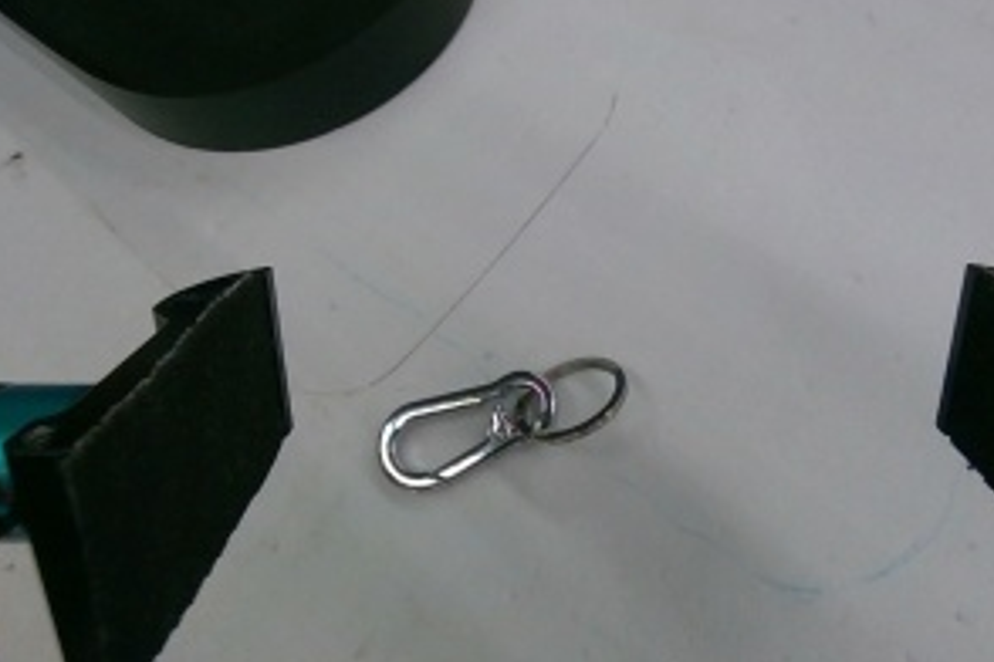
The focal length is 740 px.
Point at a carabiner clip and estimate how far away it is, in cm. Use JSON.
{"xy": [515, 396], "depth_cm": 19.2}
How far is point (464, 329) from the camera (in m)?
0.210
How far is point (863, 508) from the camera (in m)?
0.177
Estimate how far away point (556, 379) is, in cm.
20.0
